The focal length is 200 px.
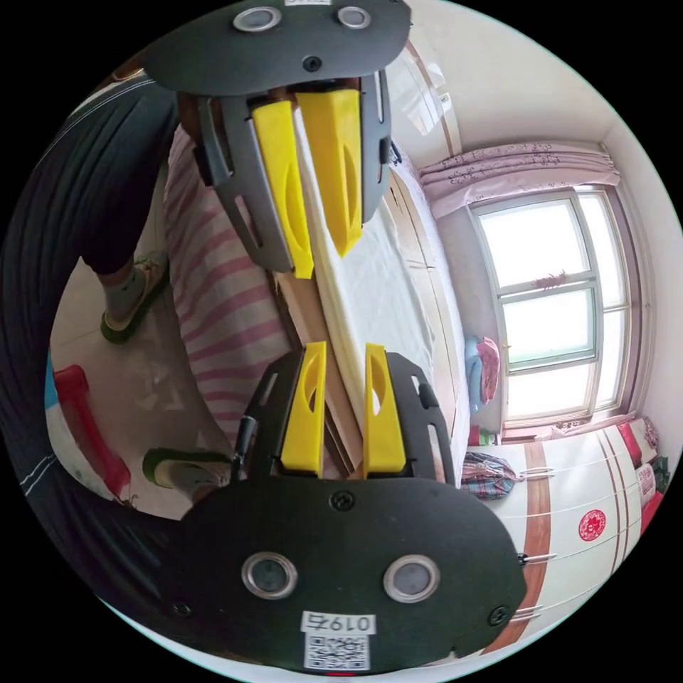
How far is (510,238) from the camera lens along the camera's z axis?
2151 millimetres

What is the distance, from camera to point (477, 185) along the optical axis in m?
1.746

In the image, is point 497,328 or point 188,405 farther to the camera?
point 497,328

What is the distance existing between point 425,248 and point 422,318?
28.47 inches

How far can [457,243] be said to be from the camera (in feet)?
7.818

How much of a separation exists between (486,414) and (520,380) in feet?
2.810

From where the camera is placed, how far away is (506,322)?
8.309 ft

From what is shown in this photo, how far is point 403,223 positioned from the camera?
0.749m

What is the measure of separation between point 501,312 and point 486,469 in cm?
224.6

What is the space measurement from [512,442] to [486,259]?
305.7 centimetres

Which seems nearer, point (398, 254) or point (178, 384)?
point (398, 254)

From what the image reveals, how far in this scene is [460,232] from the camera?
2.301m

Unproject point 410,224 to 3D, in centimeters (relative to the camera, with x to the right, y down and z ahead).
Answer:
(32.8, -59.8, 85.6)

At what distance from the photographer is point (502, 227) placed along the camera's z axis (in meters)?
2.159

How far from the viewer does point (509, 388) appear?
2.786m

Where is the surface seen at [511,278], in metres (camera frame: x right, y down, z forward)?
(2.552, -1.021, 2.334)

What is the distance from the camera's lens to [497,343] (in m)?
2.495

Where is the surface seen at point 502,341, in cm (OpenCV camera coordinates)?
(239.7, -6.2, 248.1)

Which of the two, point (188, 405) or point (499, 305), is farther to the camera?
point (499, 305)

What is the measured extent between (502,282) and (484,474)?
275.3 centimetres

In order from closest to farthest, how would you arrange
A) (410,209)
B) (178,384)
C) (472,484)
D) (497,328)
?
1. (178,384)
2. (410,209)
3. (472,484)
4. (497,328)

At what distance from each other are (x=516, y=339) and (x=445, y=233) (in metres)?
2.003

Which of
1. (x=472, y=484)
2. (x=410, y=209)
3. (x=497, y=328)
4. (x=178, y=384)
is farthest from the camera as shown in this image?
(x=497, y=328)
